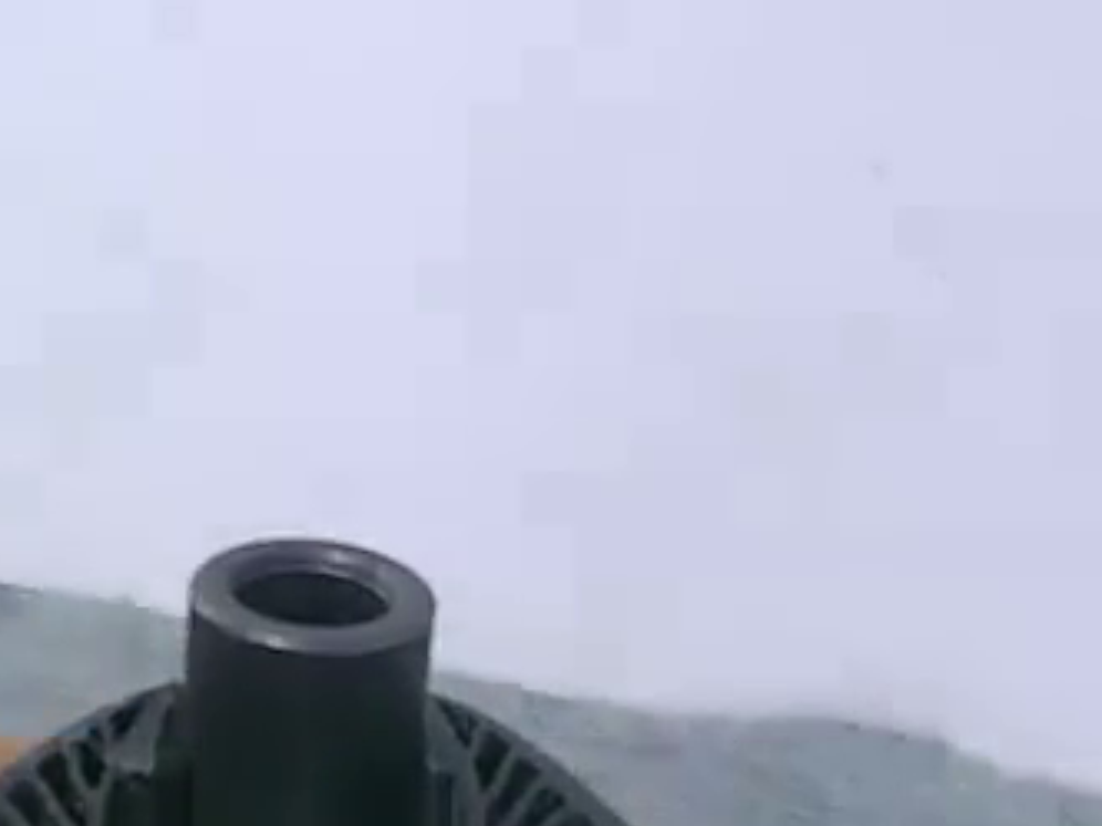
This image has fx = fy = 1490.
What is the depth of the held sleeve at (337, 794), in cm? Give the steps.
Physical size ≈ 1.8 cm
Edge pixels: (190, 783), (425, 801)
Apparent size = sqrt((425 - 190)^2 + (801 - 783)^2) = 236 px
Distance = focal length * physical size / apparent size = 1490 * 1.8 / 236 = 11.4 cm
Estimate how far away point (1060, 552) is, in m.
0.39
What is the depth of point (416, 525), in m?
0.40
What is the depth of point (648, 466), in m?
0.39
